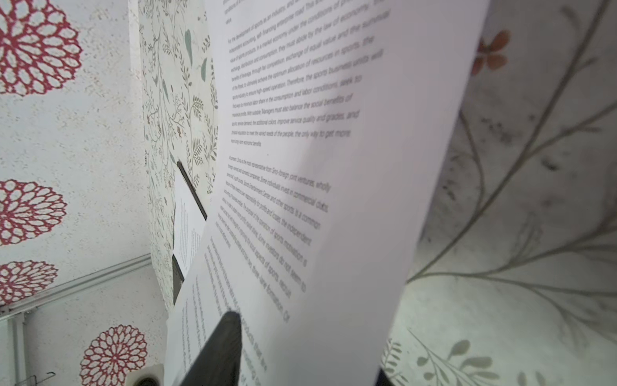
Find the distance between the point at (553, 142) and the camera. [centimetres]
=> The point at (553, 142) has a depth from the camera of 7.7 centimetres.
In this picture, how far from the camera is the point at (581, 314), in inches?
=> The depth of the point at (581, 314) is 3.3 inches.
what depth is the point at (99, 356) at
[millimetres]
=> The camera is separated from the point at (99, 356) by 748 millimetres.
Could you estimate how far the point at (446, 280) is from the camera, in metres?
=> In camera coordinates, the point at (446, 280) has a depth of 0.110 metres.
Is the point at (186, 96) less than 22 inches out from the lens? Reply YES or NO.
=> YES
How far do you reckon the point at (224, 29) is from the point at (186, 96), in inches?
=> Measured point to point, the point at (224, 29) and the point at (186, 96) are 4.8 inches apart.
